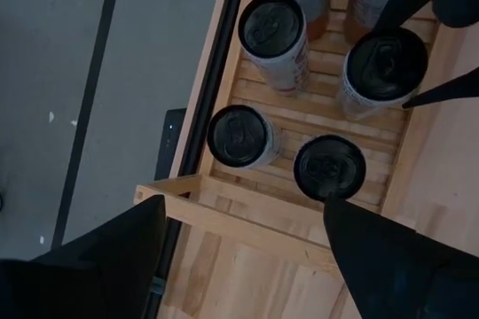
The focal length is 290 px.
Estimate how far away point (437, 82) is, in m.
0.321
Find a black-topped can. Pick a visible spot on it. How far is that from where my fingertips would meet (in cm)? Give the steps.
Where the fingertips would meet: at (253, 212), depth ≈ 11.0 cm
Black-topped can: at (329, 163), depth ≈ 22.5 cm
Forward = object depth − fingertip depth = 22.5 − 11.0 = 11.5 cm
Right of the fingertips ≈ 7.1 cm
Down from the fingertips ≈ -1.8 cm
Total distance = √(forward² + right² + down²) = √(11.5² + 7.1² + (-1.8)²) = 13.6 cm
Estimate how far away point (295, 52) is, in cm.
24.5
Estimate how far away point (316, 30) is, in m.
0.347
